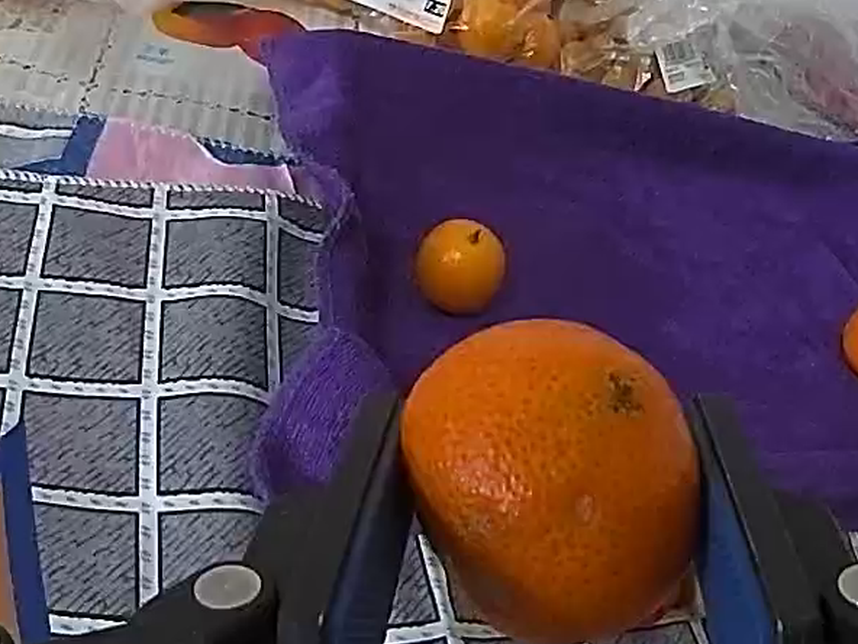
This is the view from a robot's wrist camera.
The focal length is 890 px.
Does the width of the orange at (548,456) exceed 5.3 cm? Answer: no
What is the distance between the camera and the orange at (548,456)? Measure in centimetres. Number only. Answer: 9.3
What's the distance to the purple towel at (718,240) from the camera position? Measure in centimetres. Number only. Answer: 41.4
